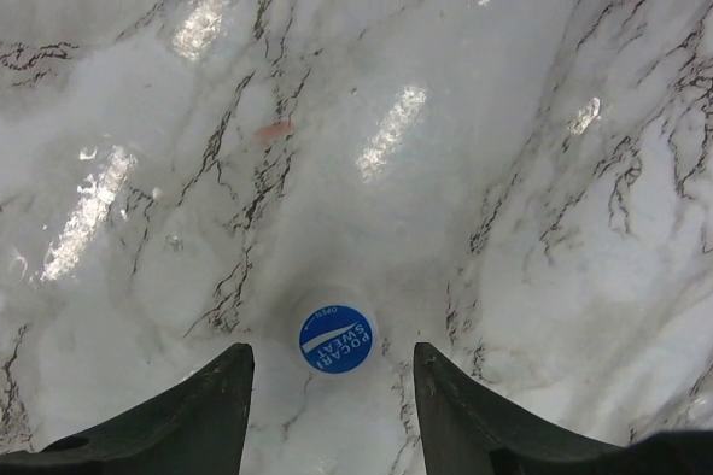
**How big is the gap between the gripper tips and the blue cap located at column 335, row 336? Answer in a sentence.**
I'd put it at 1.0 cm.

